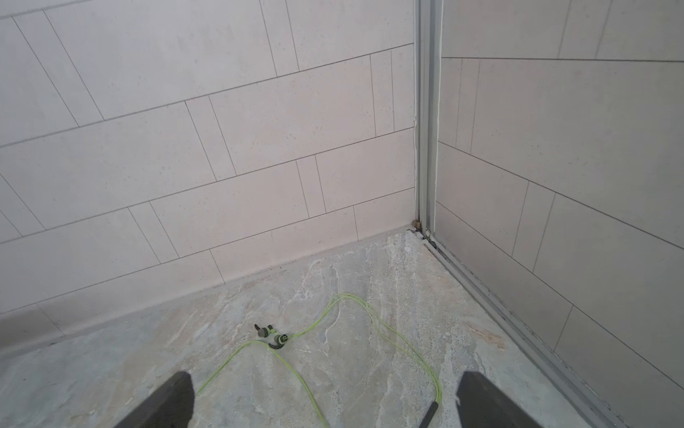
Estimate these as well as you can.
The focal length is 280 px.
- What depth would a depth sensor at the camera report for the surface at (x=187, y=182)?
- I'd estimate 46.8 centimeters.
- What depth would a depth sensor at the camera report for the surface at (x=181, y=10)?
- I'd estimate 37.2 centimeters.
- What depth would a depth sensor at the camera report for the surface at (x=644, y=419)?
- I'd estimate 30.0 centimeters.
